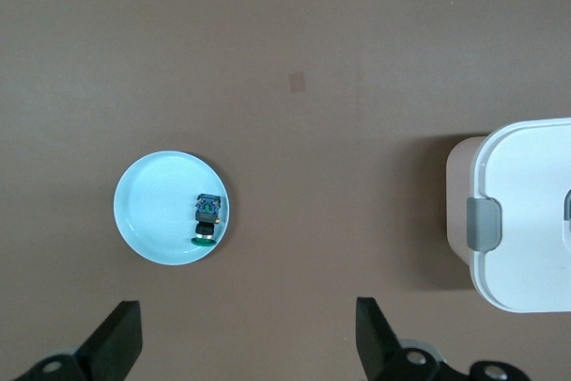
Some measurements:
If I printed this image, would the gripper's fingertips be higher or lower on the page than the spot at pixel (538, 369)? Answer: higher
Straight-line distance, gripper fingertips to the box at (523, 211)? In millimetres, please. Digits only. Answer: 404
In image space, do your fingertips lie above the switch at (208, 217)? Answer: no
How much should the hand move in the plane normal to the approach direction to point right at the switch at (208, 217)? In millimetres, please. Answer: left 90, down 50
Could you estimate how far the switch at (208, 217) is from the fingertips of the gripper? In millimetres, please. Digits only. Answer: 410
